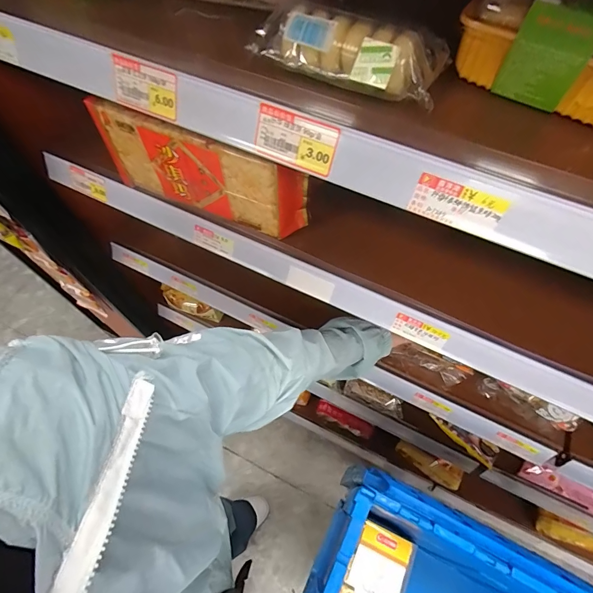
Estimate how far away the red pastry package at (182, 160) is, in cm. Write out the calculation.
Edge pixels: (97, 130), (307, 208)
True span ≈ 27.3 cm
Apparent span = √((307 − 97)² + (208 − 130)²) = 224 px
Focal length ≈ 350 px
Depth = focal length × true span ÷ apparent span = 350 × 27.3 ÷ 224 = 42.7 cm
